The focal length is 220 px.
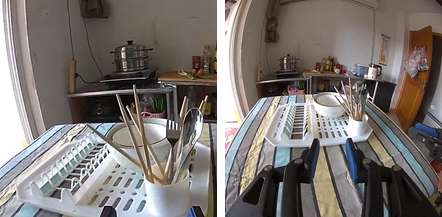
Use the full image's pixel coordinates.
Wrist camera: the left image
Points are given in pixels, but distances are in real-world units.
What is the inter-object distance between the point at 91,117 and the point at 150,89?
0.56m

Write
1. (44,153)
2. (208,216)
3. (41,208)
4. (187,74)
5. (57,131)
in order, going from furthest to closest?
(187,74) → (57,131) → (44,153) → (41,208) → (208,216)

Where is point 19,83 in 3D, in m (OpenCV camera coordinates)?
(-0.559, -0.177, 1.280)

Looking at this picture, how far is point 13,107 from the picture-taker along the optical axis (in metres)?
1.36

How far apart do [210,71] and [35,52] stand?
1229 mm

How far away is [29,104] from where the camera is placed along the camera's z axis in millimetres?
1348

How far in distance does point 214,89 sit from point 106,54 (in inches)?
37.28

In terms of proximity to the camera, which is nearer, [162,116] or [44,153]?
[44,153]

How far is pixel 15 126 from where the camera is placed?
4.667 ft

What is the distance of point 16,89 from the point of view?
130.1cm

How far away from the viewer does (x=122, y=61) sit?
1.49 m

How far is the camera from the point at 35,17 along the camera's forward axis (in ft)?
4.08

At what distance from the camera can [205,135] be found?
54.4 centimetres

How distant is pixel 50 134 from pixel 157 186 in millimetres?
558

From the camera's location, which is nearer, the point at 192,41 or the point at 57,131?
the point at 57,131

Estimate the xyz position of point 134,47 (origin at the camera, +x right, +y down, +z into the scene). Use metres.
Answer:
(0.166, -0.420, 1.454)

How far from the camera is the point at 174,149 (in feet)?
1.05
